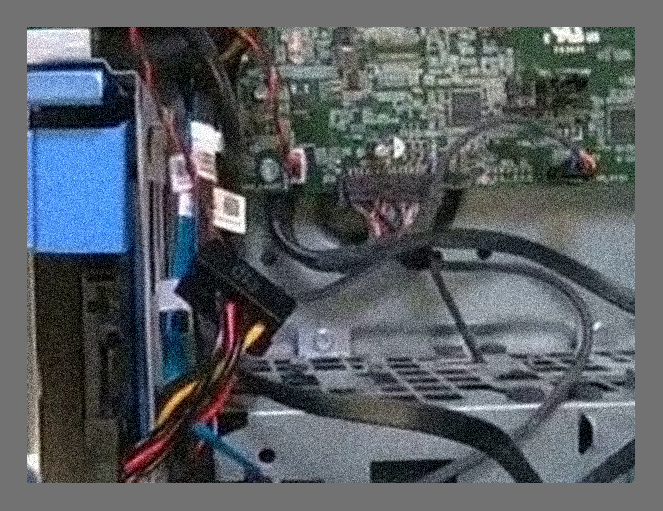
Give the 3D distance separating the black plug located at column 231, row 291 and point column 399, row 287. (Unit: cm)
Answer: ~16.4 cm
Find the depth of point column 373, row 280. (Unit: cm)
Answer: ~33.9 cm
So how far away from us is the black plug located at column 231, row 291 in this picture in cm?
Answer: ~18.3 cm
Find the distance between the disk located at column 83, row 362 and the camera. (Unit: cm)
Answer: ~18.7 cm
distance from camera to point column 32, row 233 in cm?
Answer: ~17.8 cm
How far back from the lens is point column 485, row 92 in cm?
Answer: ~33.3 cm
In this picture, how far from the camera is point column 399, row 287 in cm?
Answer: ~34.1 cm
